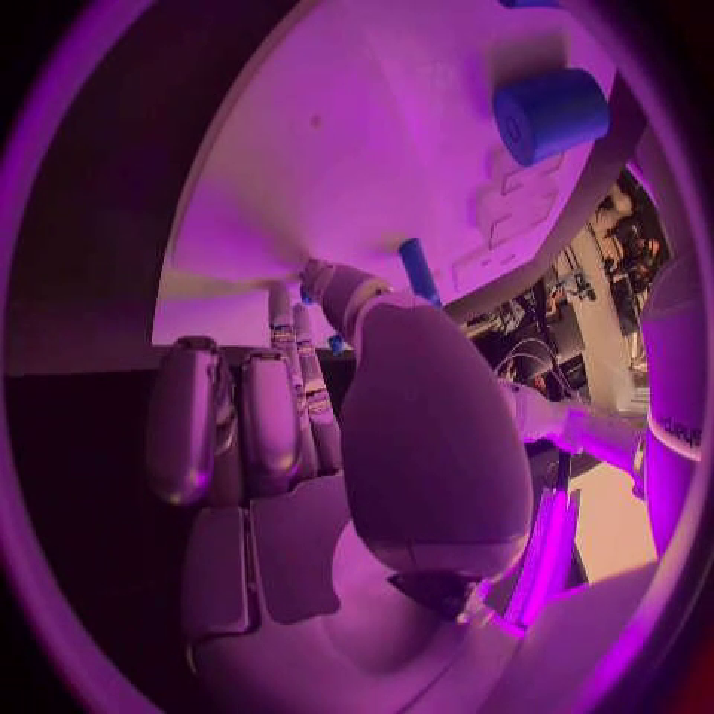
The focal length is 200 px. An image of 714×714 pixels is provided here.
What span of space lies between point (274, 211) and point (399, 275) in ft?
0.448

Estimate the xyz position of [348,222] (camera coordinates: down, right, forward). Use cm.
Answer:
(-6.3, -0.2, 10.8)

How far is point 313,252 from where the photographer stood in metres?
0.120

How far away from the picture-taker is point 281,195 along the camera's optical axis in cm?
7.6

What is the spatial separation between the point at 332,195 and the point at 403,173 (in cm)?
3.9

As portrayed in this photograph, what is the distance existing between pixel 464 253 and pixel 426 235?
0.079 metres

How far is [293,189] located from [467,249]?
7.15 inches

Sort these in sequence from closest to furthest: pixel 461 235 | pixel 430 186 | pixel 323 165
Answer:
pixel 323 165 → pixel 430 186 → pixel 461 235

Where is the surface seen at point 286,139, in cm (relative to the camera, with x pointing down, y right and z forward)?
(-6.5, -2.5, 5.5)

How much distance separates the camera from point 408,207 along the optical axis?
0.363 ft

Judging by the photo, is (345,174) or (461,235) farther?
(461,235)

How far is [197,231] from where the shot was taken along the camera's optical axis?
7.0 cm

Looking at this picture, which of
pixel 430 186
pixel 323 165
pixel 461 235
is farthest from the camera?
pixel 461 235

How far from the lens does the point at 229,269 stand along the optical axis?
103 millimetres

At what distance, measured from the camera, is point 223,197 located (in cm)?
6.4

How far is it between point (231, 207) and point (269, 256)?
0.039 meters

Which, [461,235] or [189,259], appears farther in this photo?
[461,235]

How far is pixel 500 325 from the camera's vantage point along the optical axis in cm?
143.4

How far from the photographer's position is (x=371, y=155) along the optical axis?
7.3 centimetres

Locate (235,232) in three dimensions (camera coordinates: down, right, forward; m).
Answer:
(-0.049, -0.059, 0.083)

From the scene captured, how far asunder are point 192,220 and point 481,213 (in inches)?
7.44

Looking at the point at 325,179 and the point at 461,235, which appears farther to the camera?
the point at 461,235

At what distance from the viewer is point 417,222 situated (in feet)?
0.413
